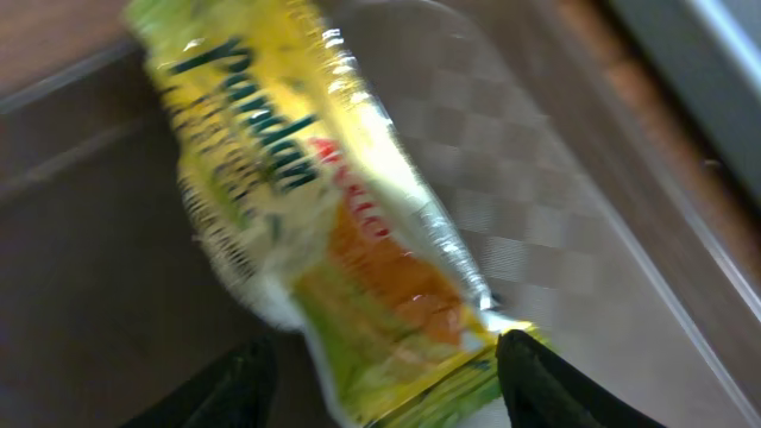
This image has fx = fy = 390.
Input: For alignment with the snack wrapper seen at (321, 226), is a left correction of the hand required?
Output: Yes
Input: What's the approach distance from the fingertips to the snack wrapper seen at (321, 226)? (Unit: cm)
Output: 0.6
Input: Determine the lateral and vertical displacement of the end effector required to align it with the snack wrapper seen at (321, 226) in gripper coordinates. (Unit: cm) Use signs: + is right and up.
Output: -1.3, 3.1
